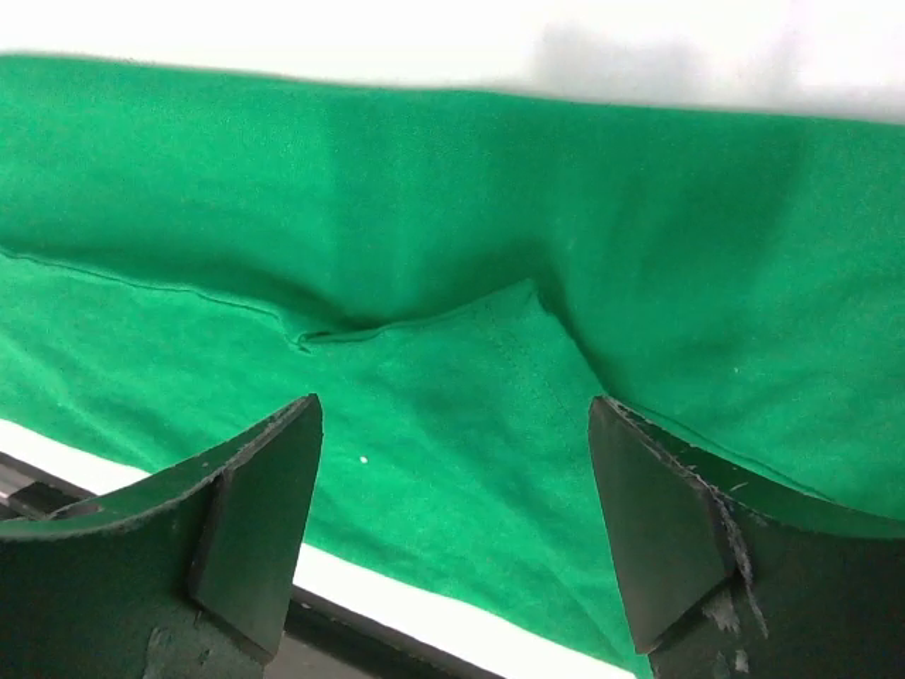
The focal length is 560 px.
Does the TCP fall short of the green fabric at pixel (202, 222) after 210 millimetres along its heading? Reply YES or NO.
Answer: NO
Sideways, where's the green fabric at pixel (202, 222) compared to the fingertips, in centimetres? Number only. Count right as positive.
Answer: -10.8
